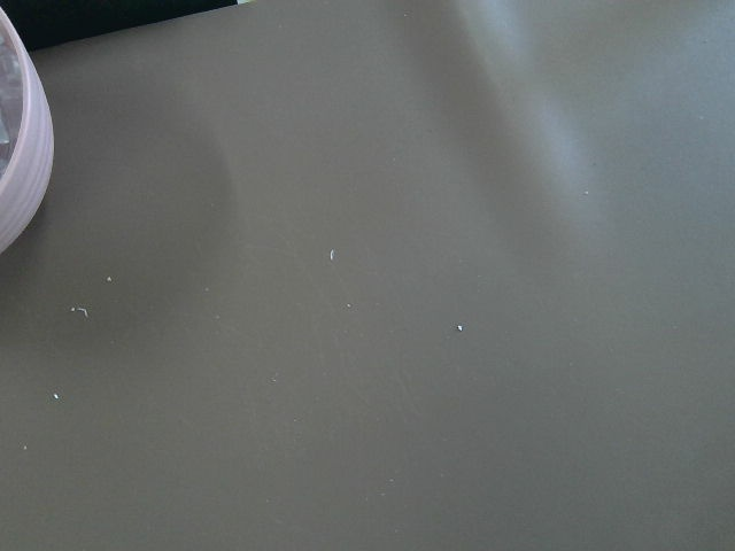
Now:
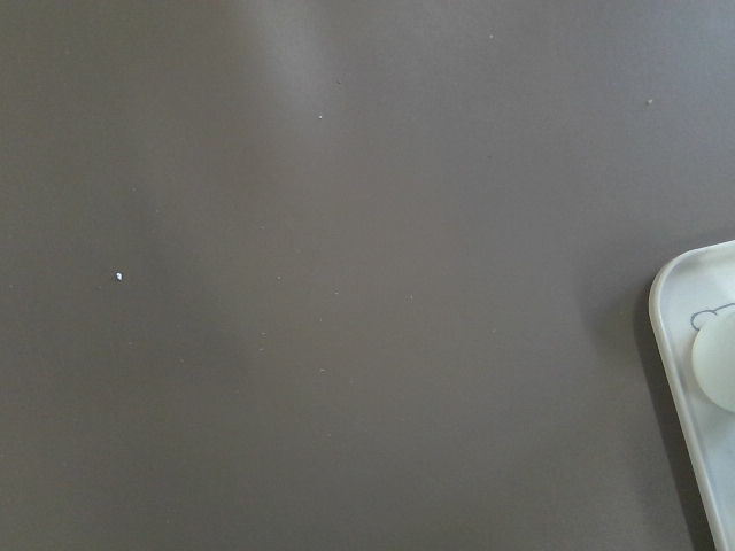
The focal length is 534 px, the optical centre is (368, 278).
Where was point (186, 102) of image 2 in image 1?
[487, 190]
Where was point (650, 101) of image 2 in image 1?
out of view
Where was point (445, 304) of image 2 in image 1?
[701, 332]
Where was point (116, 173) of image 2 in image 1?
[445, 250]
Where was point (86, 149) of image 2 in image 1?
[421, 233]
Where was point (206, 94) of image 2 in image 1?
[500, 183]
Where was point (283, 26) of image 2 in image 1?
[547, 125]
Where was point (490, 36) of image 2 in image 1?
[701, 117]
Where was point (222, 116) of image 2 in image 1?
[514, 199]
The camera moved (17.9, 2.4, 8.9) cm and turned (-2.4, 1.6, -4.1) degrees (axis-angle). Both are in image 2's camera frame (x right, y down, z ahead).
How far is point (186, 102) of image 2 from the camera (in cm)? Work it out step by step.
Same point in image 1: (487, 190)
Lens distortion: small
With the camera's turn undone = (487, 190) rotated by (2.4, -1.6, 4.1) degrees = (479, 176)
Parallax in x = 479 - 186 = 293 px
Pixels from centre = 479 - 368 = 111 px
Depth = (focal length × move right - pixels from centre × move ahead) / parallax = (534 × 17.9 - 111 × 8.9) / 293 = (9558.6 - 987.9) / 293 = 8570.7 / 293 = 29.3 cm
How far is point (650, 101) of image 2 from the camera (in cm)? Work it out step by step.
Same point in image 1: out of view, so can't triangulate
Depth ≈ 32.9 cm
